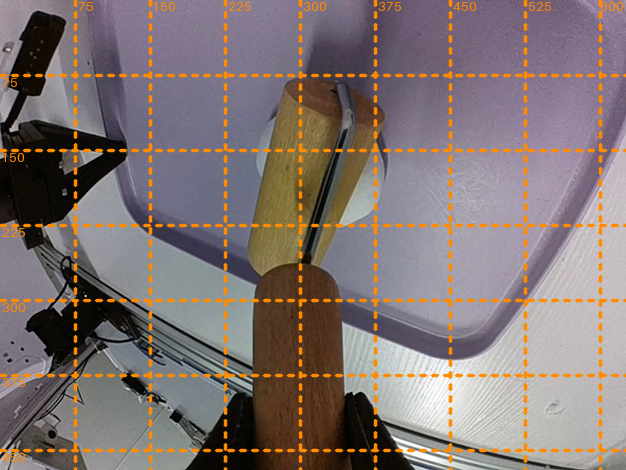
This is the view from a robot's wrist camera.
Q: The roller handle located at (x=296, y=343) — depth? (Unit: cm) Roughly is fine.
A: It's about 8 centimetres away.
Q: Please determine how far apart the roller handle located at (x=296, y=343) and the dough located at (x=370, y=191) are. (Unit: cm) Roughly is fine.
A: It's about 9 centimetres.
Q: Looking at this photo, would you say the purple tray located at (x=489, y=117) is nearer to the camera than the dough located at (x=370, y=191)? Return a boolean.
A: True
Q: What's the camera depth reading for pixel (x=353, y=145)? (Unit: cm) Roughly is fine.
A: Roughly 11 centimetres.
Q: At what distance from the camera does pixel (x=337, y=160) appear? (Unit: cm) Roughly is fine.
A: About 11 centimetres from the camera.
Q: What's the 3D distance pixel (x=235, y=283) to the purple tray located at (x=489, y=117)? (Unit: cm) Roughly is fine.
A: About 23 centimetres apart.
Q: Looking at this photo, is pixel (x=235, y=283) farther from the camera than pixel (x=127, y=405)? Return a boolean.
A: False
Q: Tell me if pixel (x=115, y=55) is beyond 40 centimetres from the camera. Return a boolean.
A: False
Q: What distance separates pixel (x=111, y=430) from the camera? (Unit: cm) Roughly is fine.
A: The depth is 125 centimetres.
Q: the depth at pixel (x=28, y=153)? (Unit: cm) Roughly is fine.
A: Around 15 centimetres.
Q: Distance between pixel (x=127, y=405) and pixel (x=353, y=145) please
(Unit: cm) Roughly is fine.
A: Best guess: 177 centimetres.
